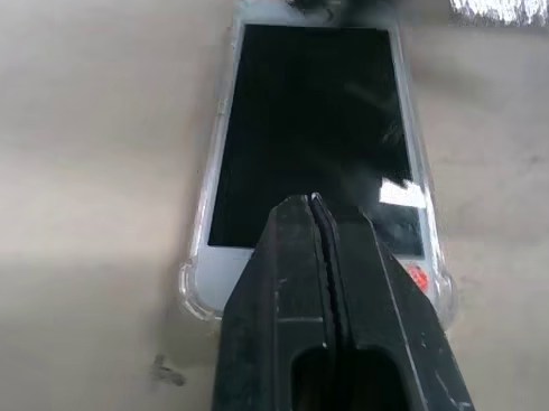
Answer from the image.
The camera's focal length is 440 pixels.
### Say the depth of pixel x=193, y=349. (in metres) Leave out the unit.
0.098

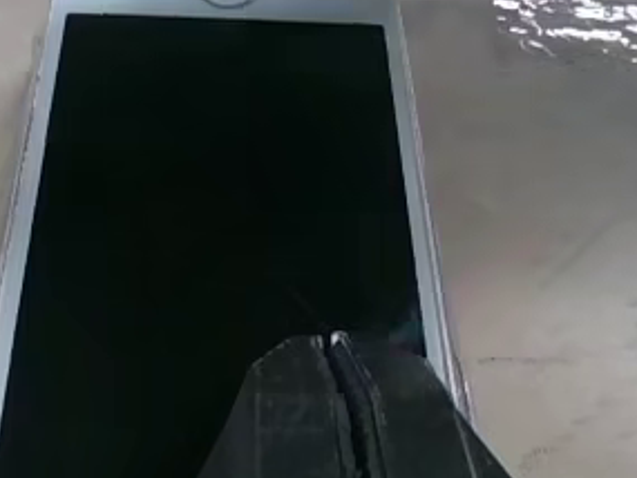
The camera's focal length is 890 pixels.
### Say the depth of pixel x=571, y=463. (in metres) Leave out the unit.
0.111

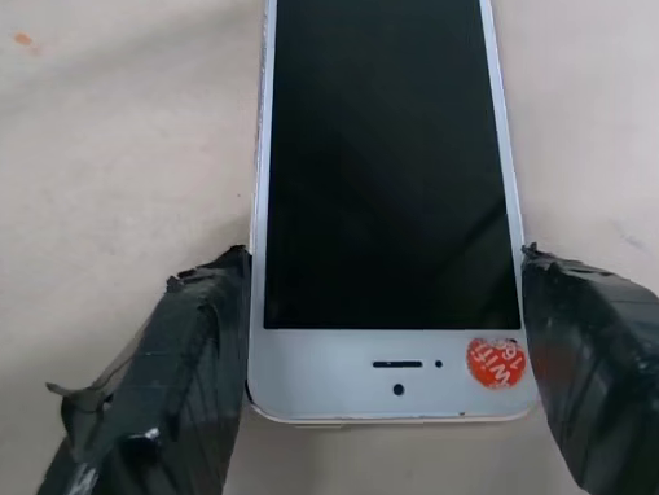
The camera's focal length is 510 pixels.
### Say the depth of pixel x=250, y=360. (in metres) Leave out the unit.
0.095

